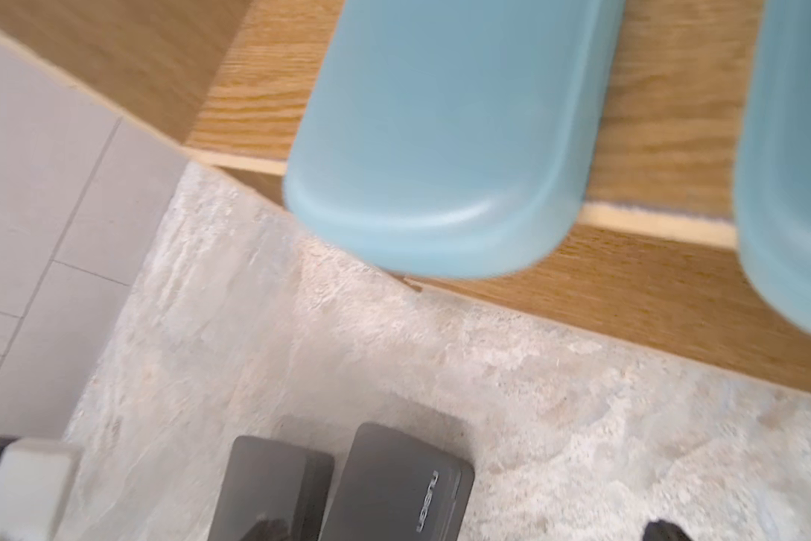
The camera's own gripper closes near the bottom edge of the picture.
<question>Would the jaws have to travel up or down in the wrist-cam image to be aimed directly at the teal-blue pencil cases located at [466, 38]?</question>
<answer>up</answer>
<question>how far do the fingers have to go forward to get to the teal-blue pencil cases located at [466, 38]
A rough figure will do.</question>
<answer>6 centimeters</answer>
